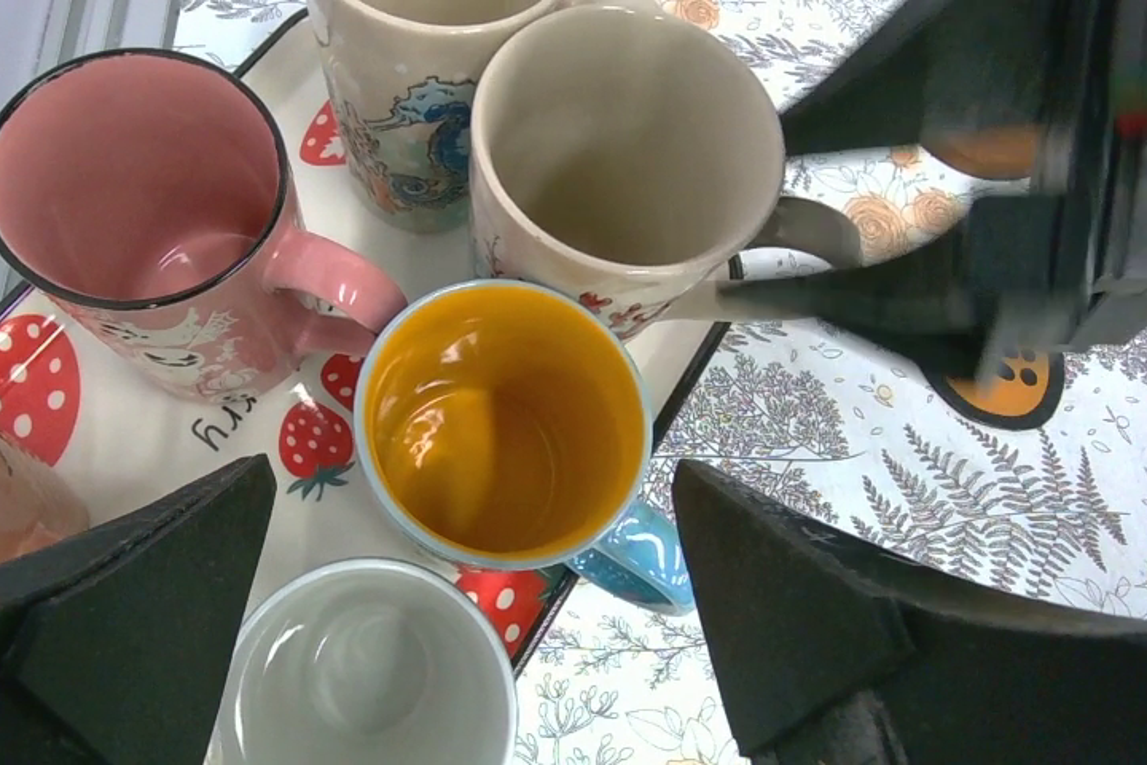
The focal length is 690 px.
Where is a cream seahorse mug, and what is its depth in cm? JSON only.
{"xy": [628, 150], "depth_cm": 25.8}
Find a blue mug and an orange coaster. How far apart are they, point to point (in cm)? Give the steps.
Blue mug: pixel (502, 410), depth ≈ 29.7 cm
Orange coaster: pixel (1013, 402), depth ≈ 34.6 cm
Gap in the image plane ≈ 26.4 cm
Depth gap = 34.6 − 29.7 = 4.9 cm
Total distance = √(gap in the image plane² + depth gap²) = √(26.4² + 4.9²) = 26.9 cm
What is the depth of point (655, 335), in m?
0.330
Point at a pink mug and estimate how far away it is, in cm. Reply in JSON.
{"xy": [140, 215], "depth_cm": 26.3}
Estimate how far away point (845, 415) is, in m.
0.335
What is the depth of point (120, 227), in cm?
25.5
